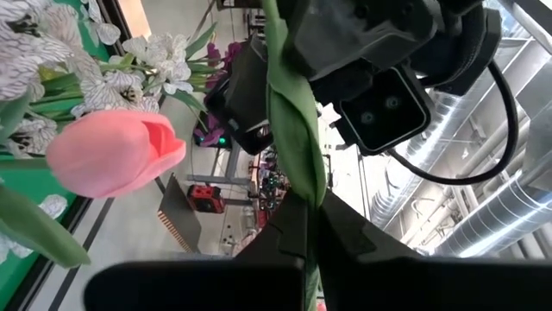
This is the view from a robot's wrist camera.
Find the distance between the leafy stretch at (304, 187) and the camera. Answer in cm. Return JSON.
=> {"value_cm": 9.5}
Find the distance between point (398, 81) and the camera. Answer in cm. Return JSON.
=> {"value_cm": 17.3}
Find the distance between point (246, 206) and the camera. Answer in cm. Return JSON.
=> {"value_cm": 386.8}
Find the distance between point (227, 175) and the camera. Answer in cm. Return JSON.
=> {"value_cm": 350.9}
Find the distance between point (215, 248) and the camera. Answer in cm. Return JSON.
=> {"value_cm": 483.0}
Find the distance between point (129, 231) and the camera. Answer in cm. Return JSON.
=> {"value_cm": 216.9}
